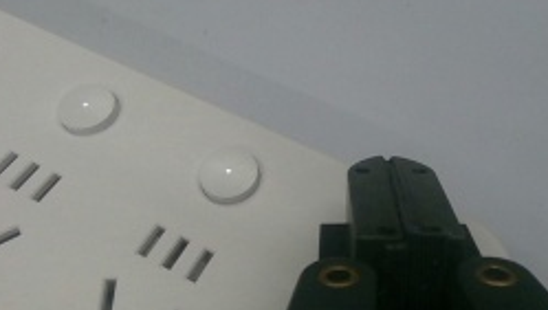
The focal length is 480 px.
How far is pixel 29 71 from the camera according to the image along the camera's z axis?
13.6cm

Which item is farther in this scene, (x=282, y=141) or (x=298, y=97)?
(x=298, y=97)

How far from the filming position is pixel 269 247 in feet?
0.346

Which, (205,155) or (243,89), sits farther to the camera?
(243,89)

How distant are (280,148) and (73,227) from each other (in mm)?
49

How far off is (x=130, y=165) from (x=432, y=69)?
4.50 inches

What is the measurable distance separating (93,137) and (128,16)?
84 mm

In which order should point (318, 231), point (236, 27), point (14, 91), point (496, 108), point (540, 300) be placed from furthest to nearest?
point (236, 27)
point (496, 108)
point (14, 91)
point (318, 231)
point (540, 300)

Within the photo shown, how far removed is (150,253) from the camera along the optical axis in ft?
0.347

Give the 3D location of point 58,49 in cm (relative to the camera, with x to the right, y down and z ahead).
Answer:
(-5.8, -2.9, 13.9)

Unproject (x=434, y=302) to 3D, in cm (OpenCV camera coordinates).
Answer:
(2.5, 2.3, 7.1)

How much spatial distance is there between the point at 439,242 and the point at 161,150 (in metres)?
0.074

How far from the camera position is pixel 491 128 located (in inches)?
6.32

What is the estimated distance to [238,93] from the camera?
0.171 m

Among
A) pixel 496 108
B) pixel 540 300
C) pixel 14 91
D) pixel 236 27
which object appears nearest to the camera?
pixel 540 300

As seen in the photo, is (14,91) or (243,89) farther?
(243,89)

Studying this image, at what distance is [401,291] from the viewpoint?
0.233 ft

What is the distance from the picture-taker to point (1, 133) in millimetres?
125

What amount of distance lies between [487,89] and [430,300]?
0.122 m

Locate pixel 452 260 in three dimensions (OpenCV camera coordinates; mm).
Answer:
(27, 16, 70)

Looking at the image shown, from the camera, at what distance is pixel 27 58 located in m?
0.138

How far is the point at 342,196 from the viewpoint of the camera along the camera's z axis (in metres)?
0.110

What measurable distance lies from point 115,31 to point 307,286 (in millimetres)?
149
